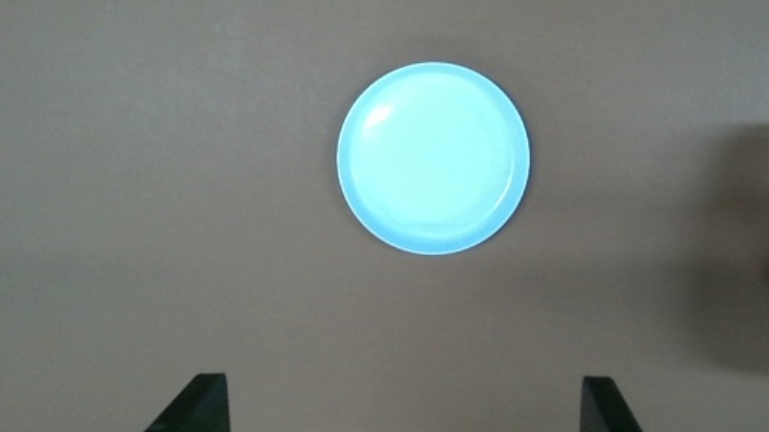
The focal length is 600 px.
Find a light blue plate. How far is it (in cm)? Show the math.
Pixel: (431, 145)
Opposite edges: (337, 158), (528, 158)
Apparent span = 528 - 337 = 191 px
Actual span ≈ 18.6 cm
Distance = focal length × actual span / apparent span = 600 × 18.6 / 191 = 58.4 cm
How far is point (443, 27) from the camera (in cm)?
58.7
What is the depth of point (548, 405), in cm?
61.7
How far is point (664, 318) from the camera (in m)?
0.611
